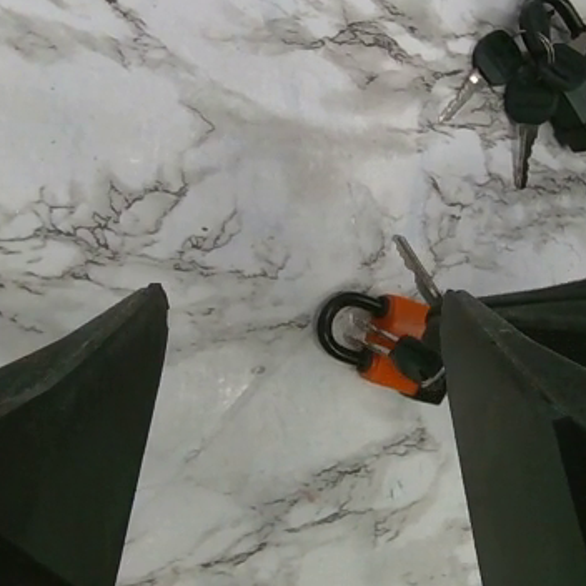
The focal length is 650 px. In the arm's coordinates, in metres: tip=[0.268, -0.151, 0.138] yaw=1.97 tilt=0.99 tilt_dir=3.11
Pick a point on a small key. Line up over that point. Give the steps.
Small key: at (496, 54)
Going straight down, the gripper lands at: (145, 270)
Offset right in the image ≈ 0.181 m
Offset up in the image ≈ 0.106 m
Image right, in the arm's axes = (cos(yaw), sin(yaw)) = (cos(1.97), sin(1.97)) = (-0.389, 0.921)
Image up, in the arm's axes = (-sin(yaw), cos(yaw)) = (-0.921, -0.389)
Move = offset right * image right + offset up * image up = 0.181 * (-0.389, 0.921) + 0.106 * (-0.921, -0.389) = (-0.168, 0.125) m
Target = tip + move = (0.268, -0.151) + (-0.168, 0.125) = (0.100, -0.026) m
Distance to move = sqrt((-0.168)^2 + 0.125^2) = 0.209 m
Already lined up (within 0.02 m)? 0.209 >= 0.02, so no
